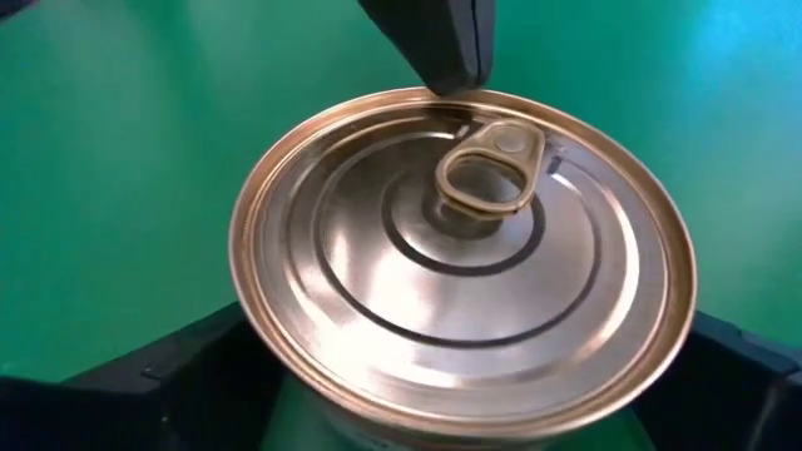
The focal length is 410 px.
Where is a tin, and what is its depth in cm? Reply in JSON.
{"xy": [464, 263], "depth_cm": 7.7}
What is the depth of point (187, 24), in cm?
23.7
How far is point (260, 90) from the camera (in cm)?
19.0
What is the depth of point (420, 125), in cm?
10.2
